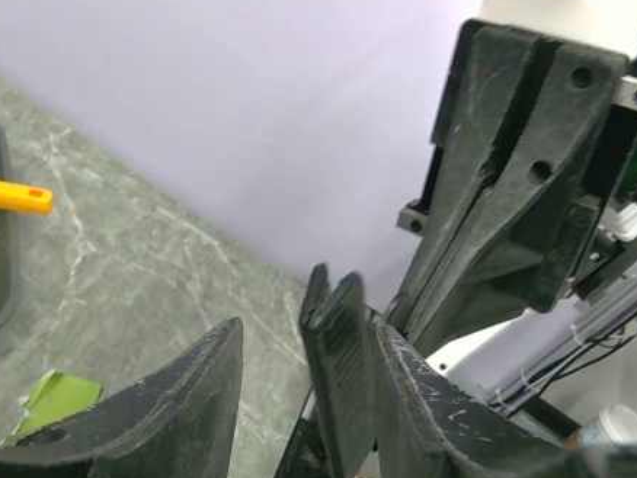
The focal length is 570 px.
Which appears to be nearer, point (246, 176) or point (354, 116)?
point (354, 116)

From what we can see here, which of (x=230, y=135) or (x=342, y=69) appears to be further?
(x=230, y=135)

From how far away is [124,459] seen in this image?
6.3 cm

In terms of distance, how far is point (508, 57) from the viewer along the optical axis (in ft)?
0.65

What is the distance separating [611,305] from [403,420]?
2.579 feet

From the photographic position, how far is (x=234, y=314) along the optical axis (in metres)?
0.75

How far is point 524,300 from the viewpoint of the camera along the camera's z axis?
228mm

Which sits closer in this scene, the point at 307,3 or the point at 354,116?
the point at 307,3

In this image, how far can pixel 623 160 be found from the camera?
8.35 inches

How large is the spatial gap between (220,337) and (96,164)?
763 millimetres

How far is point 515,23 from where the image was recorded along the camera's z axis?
210 mm

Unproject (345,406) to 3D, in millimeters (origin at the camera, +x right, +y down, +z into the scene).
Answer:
(8, 47, 159)

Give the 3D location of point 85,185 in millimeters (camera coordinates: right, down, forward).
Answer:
(-315, -72, 777)

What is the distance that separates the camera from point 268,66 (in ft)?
2.52

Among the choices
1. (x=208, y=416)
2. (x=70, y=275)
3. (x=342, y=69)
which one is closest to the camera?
(x=208, y=416)

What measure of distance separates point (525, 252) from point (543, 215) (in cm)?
1.5

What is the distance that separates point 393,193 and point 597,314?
0.33 meters

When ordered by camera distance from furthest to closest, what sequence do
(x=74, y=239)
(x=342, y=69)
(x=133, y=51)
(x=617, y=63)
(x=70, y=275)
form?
(x=133, y=51), (x=342, y=69), (x=74, y=239), (x=70, y=275), (x=617, y=63)

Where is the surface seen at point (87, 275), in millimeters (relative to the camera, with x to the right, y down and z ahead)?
(-269, 43, 666)

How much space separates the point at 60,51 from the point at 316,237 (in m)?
0.46

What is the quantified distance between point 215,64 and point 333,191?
9.30 inches

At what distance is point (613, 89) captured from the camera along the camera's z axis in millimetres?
185

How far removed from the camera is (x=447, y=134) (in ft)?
0.75
